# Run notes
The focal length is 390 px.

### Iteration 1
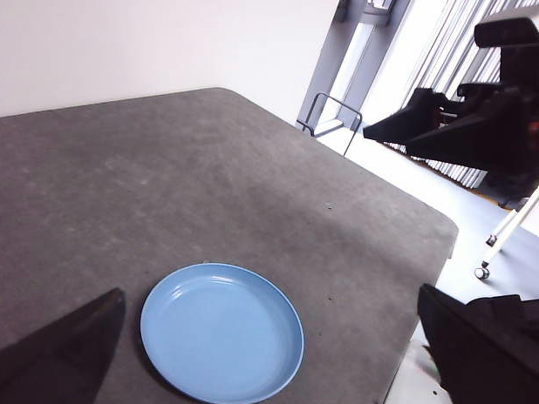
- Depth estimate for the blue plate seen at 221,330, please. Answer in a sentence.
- The camera is separated from the blue plate seen at 221,330 by 19.5 inches.
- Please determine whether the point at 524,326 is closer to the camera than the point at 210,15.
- Yep
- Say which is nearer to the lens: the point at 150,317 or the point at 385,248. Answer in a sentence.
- Checking the point at 150,317 against the point at 385,248, the one with less depth is the point at 150,317.

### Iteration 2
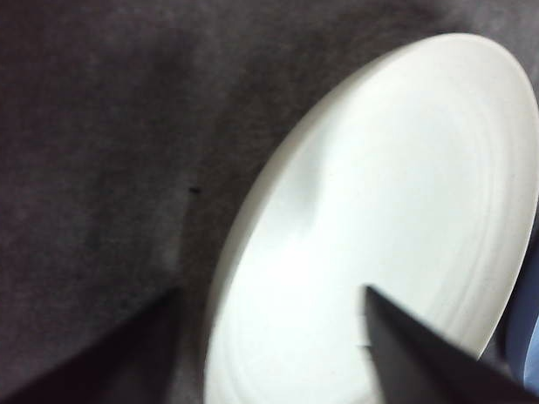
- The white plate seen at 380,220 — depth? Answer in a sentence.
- From where the picture was taken, the white plate seen at 380,220 is about 6.9 inches away.

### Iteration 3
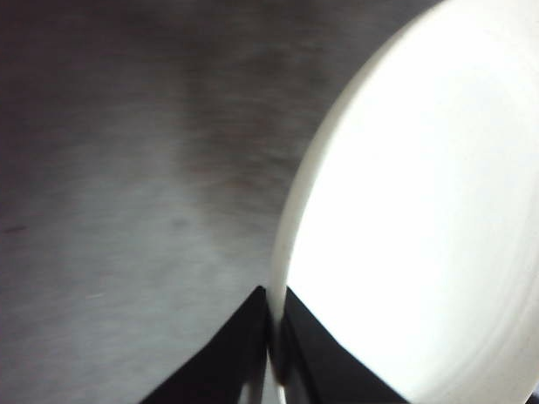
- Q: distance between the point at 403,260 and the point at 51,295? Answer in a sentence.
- Between the point at 403,260 and the point at 51,295, the distance is 6.2 inches.
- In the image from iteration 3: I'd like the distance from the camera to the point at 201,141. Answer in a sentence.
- By my estimate, the point at 201,141 is 8.1 inches from the camera.
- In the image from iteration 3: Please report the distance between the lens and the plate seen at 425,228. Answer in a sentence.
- The z-distance from the camera to the plate seen at 425,228 is 5.9 inches.

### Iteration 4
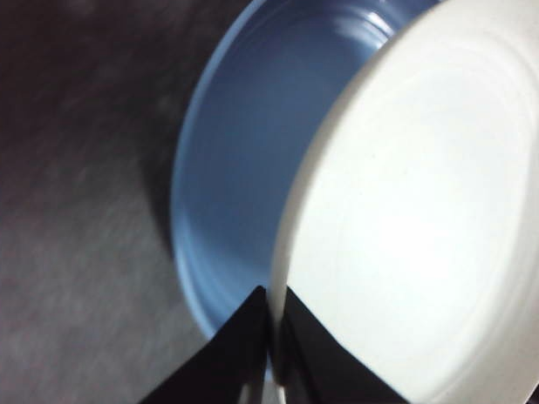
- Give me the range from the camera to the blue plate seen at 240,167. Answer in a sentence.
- The distance from the camera to the blue plate seen at 240,167 comes out to 6.9 inches.
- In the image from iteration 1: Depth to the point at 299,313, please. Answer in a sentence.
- The distance between the lens and the point at 299,313 is 22.5 inches.

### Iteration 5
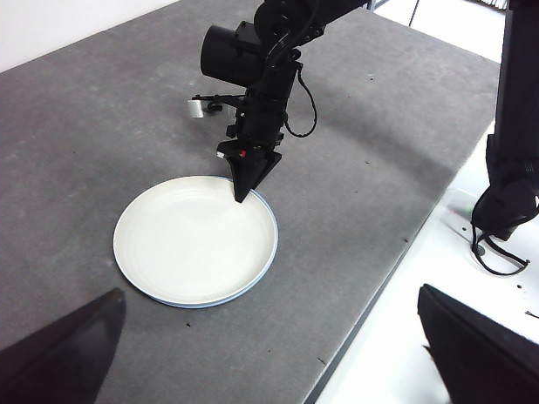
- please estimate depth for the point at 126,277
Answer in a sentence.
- The point at 126,277 has a depth from the camera of 19.1 inches.
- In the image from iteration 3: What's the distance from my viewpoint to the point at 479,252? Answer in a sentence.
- The point at 479,252 appears at a camera distance of 7.1 inches.
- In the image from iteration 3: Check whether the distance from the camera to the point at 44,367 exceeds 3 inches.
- Yep
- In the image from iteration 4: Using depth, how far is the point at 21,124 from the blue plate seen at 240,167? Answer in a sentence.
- Taking depth into account, the point at 21,124 and the blue plate seen at 240,167 are 3.2 inches apart.
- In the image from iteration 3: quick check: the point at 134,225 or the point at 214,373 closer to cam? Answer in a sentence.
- Of the two, the point at 134,225 and the point at 214,373, the one nearest the camera is the point at 214,373.
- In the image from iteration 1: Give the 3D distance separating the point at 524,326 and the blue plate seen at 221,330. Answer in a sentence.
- A straight line from the point at 524,326 to the blue plate seen at 221,330 would be 14.2 inches long.
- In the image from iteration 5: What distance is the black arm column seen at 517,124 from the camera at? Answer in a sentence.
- The estimated depth of the black arm column seen at 517,124 from the camera is 18.7 inches.
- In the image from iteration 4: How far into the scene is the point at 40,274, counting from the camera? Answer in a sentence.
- The distance between the lens and the point at 40,274 is 5.7 inches.
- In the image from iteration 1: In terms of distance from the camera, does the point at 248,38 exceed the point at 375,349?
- Yep
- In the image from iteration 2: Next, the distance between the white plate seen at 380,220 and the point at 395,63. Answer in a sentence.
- A straight line from the white plate seen at 380,220 to the point at 395,63 would be 2.7 inches long.
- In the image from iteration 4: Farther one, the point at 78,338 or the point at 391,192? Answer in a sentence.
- Of the point at 78,338 and the point at 391,192, the one farther from the camera is the point at 78,338.
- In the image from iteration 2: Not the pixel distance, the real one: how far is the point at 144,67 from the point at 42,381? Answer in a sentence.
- The real-world distance between the point at 144,67 and the point at 42,381 is approximately 3.0 inches.
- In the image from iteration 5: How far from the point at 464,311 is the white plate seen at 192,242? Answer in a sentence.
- The distance separating the white plate seen at 192,242 and the point at 464,311 is roughly 18.2 inches.
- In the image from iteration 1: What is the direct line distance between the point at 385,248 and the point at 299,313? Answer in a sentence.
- The distance of the point at 385,248 from the point at 299,313 is about 11.3 inches.
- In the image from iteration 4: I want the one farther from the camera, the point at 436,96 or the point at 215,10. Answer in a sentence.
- Of the point at 436,96 and the point at 215,10, the more distant from the viewpoint is the point at 215,10.
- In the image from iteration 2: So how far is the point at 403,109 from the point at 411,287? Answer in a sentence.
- Between the point at 403,109 and the point at 411,287, the distance is 3.9 inches.
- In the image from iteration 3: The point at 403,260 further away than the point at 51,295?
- Nope
